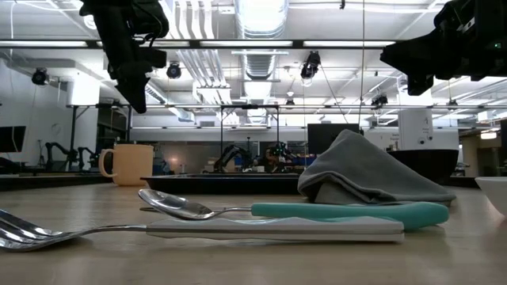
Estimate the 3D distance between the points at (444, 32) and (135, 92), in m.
0.524
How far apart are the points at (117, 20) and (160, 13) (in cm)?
8.5
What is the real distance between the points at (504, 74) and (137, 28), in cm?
63.5
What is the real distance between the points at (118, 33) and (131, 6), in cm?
6.2
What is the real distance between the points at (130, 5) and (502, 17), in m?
0.619
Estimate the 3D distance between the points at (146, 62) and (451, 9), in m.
0.491
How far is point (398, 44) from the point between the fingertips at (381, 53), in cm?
2.5
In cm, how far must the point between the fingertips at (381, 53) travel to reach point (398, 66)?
3.3
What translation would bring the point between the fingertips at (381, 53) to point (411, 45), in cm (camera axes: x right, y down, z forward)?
3.0, -0.2, -2.6
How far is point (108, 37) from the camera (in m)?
0.488
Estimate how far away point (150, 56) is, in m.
0.529
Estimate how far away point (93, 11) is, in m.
0.477
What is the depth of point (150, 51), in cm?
52.9
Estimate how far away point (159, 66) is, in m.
0.583
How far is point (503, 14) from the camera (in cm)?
36.5
